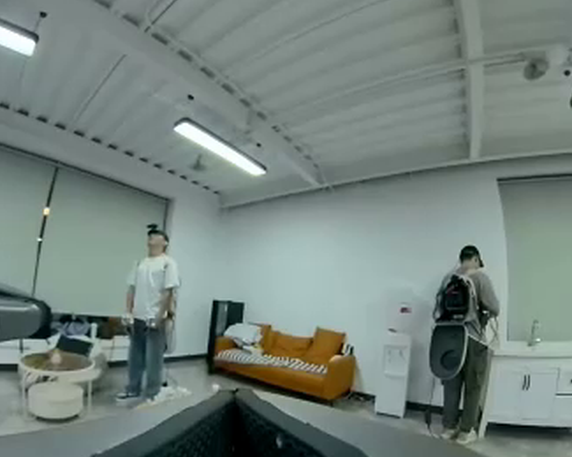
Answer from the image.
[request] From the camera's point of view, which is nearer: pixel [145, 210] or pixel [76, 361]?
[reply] Pixel [76, 361]
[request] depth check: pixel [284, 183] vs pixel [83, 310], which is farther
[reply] Pixel [284, 183]
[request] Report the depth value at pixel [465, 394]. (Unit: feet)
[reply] Approximately 5.9 ft
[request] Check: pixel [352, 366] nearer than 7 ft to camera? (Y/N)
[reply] N
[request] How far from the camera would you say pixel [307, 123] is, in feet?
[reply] Approximately 8.8 ft
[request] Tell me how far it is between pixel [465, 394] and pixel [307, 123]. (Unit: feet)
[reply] Approximately 9.3 ft
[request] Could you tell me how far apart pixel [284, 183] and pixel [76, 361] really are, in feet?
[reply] Approximately 11.0 ft
